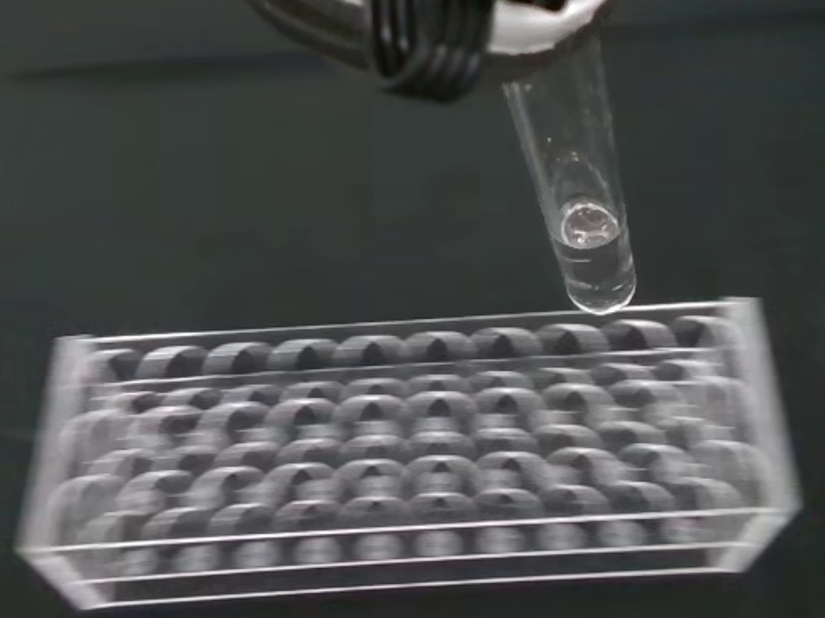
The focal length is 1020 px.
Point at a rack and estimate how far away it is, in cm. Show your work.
Location: (405, 447)
Endpoints: (30, 478), (786, 432)
Apparent span = √((786 − 30)² + (478 − 432)²) = 757 px
True span ≈ 31.7 cm
Distance from the camera = focal length × true span / apparent span = 1020 × 31.7 / 757 = 42.7 cm
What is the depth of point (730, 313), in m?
0.420
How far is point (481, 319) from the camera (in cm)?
45.7
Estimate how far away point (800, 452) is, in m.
0.424
